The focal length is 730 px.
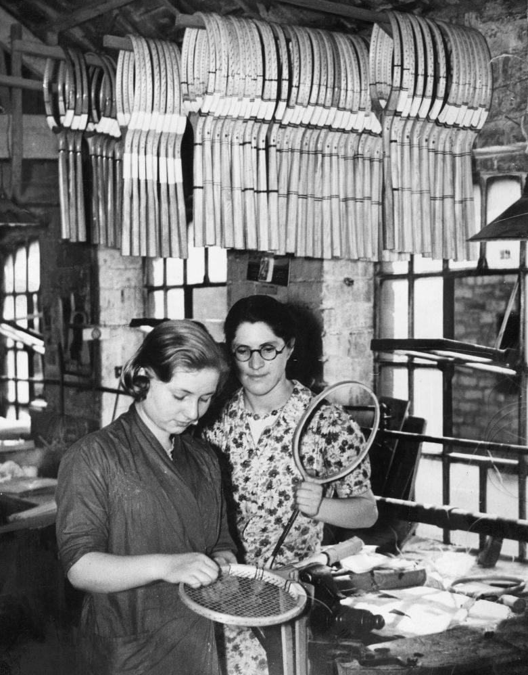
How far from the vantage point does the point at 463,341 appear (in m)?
3.96

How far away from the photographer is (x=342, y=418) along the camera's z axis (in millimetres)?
2748

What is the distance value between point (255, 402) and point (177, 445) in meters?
0.56

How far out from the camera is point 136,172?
3.01m

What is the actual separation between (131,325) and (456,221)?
5.86 feet

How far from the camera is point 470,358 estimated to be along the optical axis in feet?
12.5

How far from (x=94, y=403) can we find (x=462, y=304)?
272 centimetres

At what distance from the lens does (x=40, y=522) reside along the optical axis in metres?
3.82

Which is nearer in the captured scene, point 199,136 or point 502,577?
point 199,136

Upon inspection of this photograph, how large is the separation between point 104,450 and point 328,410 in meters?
0.97

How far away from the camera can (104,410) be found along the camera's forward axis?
5.29 meters

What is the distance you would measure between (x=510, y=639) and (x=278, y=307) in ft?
5.30

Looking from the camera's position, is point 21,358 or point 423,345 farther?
point 21,358

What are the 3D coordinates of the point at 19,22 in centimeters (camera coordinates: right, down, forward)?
(-173, -223, 516)

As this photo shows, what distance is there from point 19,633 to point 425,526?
7.62 feet

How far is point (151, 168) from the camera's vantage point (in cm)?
303

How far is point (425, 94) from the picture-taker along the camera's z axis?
3.22 metres

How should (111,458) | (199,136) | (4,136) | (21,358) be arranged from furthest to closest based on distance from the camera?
1. (21,358)
2. (4,136)
3. (199,136)
4. (111,458)

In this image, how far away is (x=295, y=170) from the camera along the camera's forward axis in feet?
10.2

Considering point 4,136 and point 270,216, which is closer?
point 270,216

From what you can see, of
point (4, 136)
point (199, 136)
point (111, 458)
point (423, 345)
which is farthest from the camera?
point (4, 136)

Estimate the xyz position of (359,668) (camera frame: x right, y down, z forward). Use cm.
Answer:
(35, 122, 268)

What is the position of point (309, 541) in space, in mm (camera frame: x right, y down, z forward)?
(172, 765, 2726)
